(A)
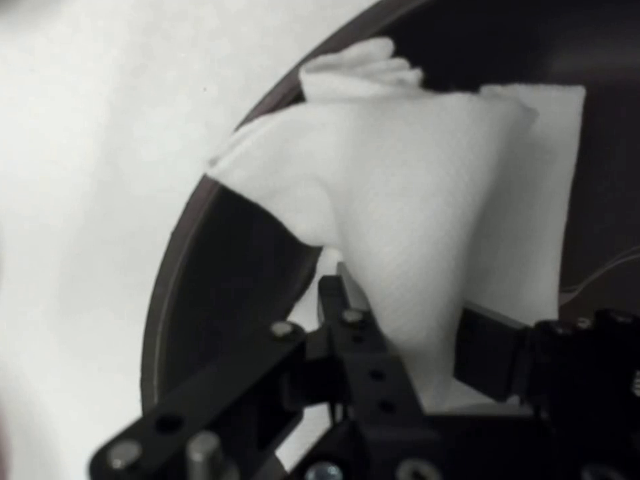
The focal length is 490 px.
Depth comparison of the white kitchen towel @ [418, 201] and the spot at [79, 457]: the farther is the spot at [79, 457].
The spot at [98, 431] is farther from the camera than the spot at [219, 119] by 6 cm.
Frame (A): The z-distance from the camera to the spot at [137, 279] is 23 cm.
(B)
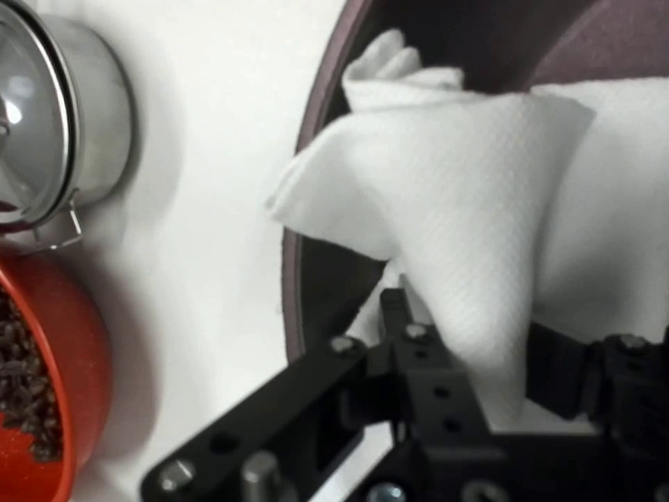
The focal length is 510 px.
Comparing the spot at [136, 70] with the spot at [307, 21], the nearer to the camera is the spot at [307, 21].
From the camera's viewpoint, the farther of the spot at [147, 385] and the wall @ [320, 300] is the spot at [147, 385].
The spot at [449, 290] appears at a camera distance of 13 cm.
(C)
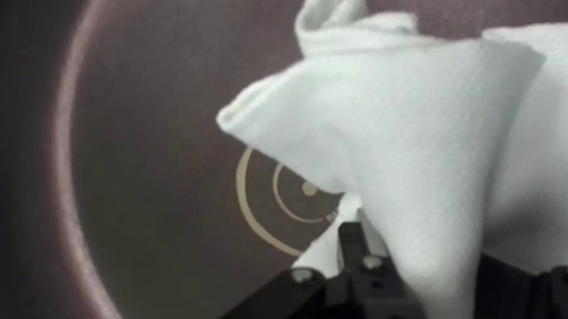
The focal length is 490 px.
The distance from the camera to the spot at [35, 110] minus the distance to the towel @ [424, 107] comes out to 8 cm.
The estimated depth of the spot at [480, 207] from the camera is 13 cm.
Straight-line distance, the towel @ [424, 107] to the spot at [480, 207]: 3 cm.
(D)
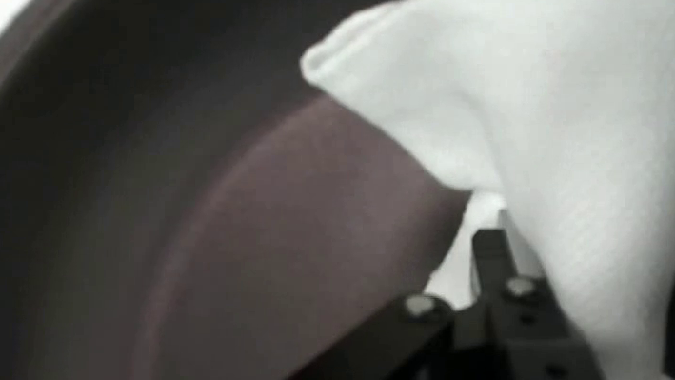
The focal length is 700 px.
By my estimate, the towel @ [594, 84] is 12 cm from the camera.
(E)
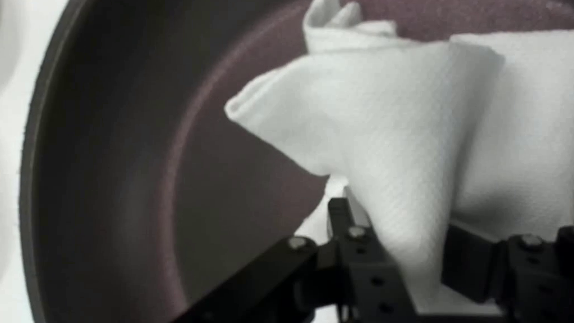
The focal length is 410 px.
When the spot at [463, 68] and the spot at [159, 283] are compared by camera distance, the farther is the spot at [159, 283].
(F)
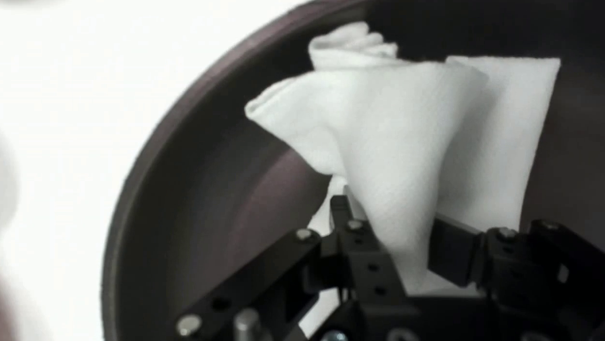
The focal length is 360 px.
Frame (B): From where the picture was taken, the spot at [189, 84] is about 23 cm away.
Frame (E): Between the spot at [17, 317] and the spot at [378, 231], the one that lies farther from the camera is the spot at [17, 317].
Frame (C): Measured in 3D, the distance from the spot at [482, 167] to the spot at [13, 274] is 19 cm.
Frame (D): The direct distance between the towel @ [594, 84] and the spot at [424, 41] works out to 4 cm.
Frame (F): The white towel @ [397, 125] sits 13 cm from the camera.
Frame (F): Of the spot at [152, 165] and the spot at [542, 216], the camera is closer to the spot at [152, 165].
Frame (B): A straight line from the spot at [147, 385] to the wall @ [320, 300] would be 16 cm long.
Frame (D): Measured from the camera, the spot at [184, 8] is 16 cm away.
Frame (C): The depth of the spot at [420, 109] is 12 cm.
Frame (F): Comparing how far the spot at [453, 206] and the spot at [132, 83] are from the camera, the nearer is the spot at [453, 206].
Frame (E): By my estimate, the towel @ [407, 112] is 12 cm from the camera.
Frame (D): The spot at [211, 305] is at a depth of 20 cm.
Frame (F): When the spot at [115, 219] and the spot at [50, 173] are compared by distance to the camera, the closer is the spot at [115, 219].
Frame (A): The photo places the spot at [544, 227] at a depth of 16 cm.
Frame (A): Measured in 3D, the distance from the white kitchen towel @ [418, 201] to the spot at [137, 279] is 16 cm.
